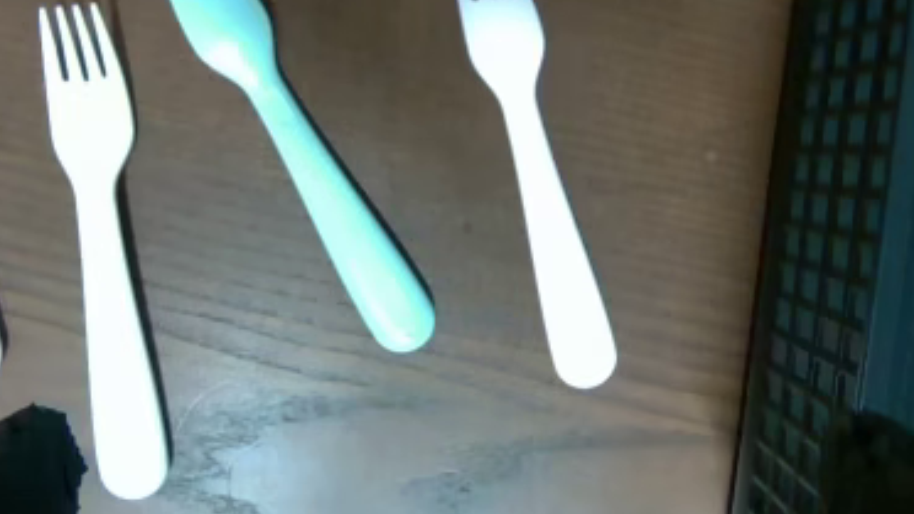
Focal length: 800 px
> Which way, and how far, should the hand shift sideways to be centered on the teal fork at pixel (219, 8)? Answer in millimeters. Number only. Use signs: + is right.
-71
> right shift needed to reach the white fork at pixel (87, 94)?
no
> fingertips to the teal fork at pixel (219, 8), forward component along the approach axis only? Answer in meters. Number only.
0.181
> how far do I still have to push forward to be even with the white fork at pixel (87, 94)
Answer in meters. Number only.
0.172
